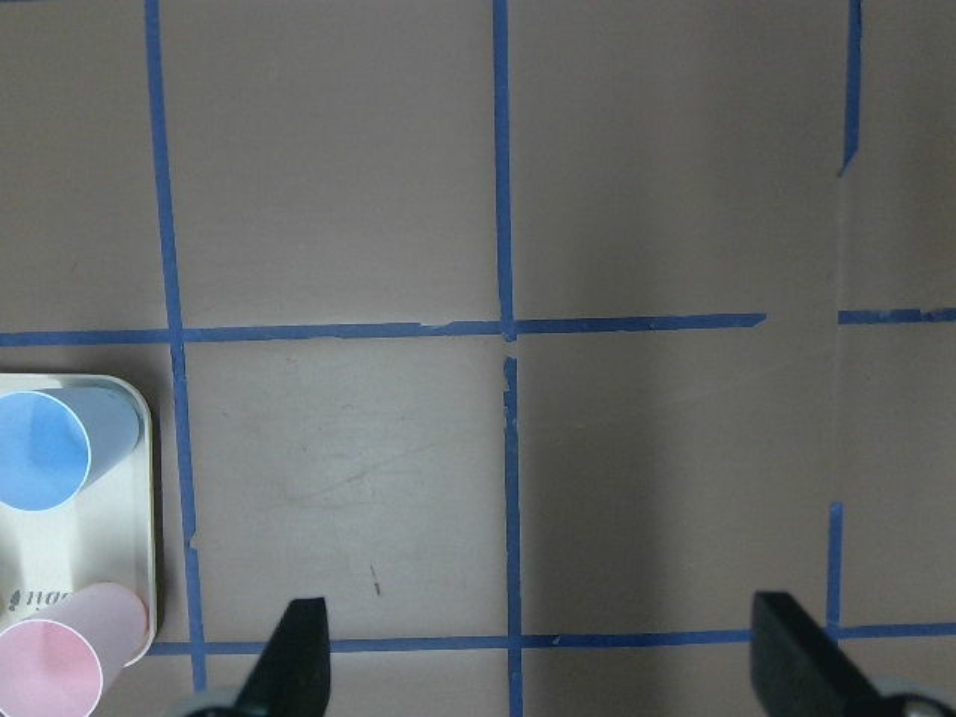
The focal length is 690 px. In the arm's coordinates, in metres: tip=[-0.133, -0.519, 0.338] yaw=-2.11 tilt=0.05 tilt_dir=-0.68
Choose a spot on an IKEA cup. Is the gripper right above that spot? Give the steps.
IKEA cup: pixel (64, 436)
Where the gripper would land: (500, 407)
Gap right in the picture ≈ -0.309 m
Gap up in the picture ≈ -0.011 m
Picture right, in the arm's axes = (cos(yaw), sin(yaw)) = (cos(-2.11), sin(-2.11)) = (-0.513, -0.858)
Picture up, in the arm's axes = (-sin(yaw), cos(yaw)) = (0.858, -0.513)
Move = gap right · picture right + gap up · picture up = -0.309 · (-0.513, -0.858) + (-0.011) · (0.858, -0.513) = (0.149, 0.271) m
New position = tip + move = (-0.133, -0.519) + (0.149, 0.271) = (0.016, -0.248) m
Distance to move = √(0.149² + 0.271²) = 0.309 m
Lined up (within 0.02 m)? 0.309 ≥ 0.02, so no
